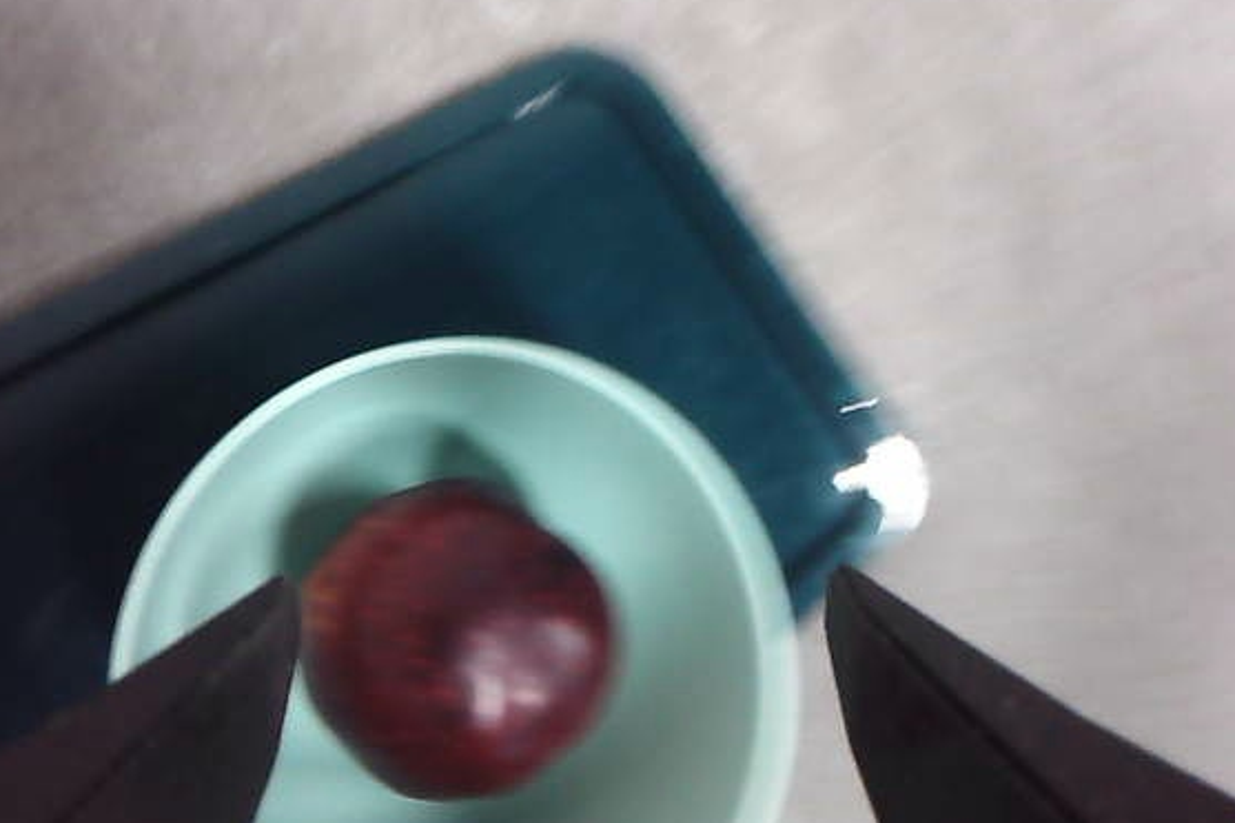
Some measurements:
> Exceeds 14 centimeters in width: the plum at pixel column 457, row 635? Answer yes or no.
no
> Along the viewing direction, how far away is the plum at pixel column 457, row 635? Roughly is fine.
18 centimeters
